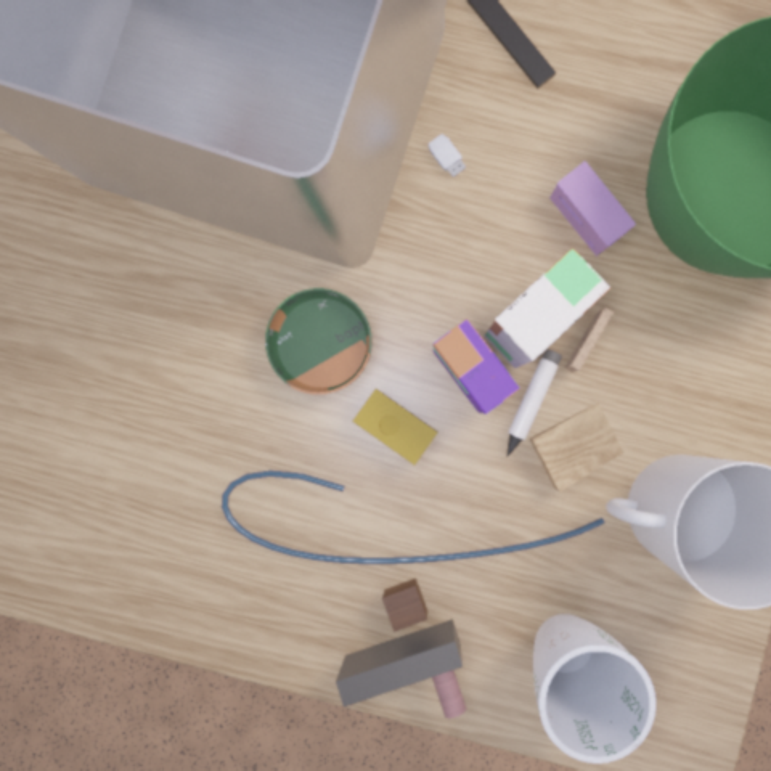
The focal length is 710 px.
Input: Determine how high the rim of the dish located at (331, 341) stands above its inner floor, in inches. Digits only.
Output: 0.8
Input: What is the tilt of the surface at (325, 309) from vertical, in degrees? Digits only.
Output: 90
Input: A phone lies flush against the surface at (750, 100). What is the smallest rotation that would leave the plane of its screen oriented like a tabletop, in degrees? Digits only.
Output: 76
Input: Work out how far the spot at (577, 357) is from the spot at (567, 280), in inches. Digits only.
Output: 3.8
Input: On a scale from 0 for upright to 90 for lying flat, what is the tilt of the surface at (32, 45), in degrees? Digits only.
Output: 0
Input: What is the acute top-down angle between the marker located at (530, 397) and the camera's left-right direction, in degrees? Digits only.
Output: 65
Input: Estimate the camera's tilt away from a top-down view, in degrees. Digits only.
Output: 4
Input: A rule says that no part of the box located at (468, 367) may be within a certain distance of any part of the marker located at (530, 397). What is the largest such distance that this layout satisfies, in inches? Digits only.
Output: 0.6
